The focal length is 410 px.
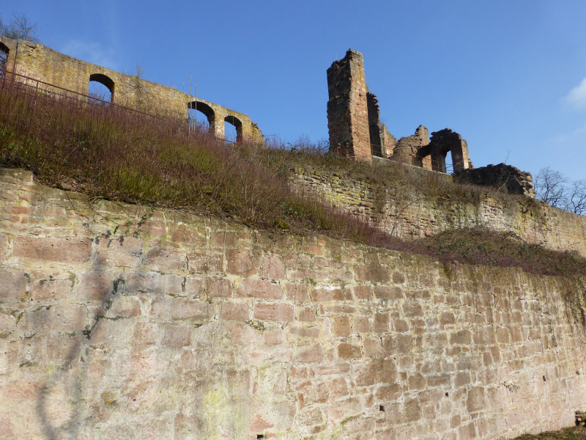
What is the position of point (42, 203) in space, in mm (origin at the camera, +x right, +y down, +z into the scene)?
(-2130, -140, 3498)

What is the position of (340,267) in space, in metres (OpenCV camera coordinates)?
(0.61, 0.61, 5.33)

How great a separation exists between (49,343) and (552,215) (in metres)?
17.9

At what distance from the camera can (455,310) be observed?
6.66 meters

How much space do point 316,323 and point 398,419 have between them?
183 cm

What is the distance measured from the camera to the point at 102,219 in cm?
376

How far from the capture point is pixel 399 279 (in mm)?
5938

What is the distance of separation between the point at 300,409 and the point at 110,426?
198cm

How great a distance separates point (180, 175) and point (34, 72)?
39.6 feet

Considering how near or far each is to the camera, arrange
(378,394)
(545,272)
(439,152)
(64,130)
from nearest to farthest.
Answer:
(64,130)
(378,394)
(545,272)
(439,152)

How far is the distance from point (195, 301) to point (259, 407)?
1304 mm

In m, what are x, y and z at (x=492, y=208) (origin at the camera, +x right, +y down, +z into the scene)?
(6.80, -0.39, 14.04)

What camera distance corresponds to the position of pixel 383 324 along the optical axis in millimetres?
5574

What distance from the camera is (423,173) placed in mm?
14398

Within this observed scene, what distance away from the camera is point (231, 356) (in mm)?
4203

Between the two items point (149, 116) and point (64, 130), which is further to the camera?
point (149, 116)

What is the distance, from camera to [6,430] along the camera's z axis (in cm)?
307

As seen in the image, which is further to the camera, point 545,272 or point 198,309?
point 545,272

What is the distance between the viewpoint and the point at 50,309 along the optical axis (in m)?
3.38

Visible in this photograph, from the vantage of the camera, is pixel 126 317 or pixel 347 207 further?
pixel 347 207

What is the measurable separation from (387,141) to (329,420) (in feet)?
70.3

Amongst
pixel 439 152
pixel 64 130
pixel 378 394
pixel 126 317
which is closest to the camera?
pixel 126 317

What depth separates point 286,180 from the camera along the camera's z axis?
8883mm
